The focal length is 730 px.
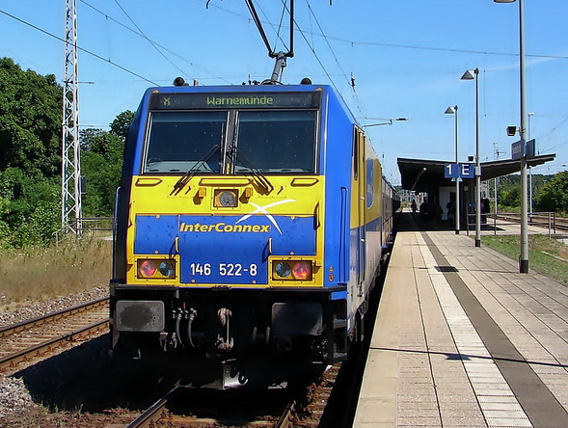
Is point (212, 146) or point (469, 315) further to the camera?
point (469, 315)

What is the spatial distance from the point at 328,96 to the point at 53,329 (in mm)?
7177

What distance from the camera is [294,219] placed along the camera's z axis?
283 inches

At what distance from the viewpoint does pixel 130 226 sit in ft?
24.1

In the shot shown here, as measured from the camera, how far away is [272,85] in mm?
7937

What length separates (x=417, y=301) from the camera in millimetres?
13970

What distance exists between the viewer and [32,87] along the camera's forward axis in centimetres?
3601

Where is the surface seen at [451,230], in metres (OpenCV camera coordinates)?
(9.81, 0.97, 43.52)

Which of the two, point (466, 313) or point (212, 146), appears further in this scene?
point (466, 313)

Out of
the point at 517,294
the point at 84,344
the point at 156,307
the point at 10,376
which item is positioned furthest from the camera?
the point at 517,294

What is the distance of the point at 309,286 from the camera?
7.08 meters

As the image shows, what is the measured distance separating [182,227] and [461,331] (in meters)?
5.25

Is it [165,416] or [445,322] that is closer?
[165,416]

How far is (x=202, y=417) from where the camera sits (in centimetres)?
760

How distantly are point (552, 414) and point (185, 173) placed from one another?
4.12 meters

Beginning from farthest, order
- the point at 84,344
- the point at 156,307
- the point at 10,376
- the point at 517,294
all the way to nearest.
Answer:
the point at 517,294, the point at 84,344, the point at 10,376, the point at 156,307

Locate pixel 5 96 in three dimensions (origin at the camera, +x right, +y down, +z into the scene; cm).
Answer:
(-1324, -556, 3413)

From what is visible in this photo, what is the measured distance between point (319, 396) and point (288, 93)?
352 cm

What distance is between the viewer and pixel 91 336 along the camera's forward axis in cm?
1183

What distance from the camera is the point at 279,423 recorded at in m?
7.17

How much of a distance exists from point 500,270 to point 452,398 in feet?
43.1

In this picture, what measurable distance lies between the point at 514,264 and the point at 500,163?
55.9 feet

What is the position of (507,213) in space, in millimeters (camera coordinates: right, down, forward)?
(22100, -76, 73689)
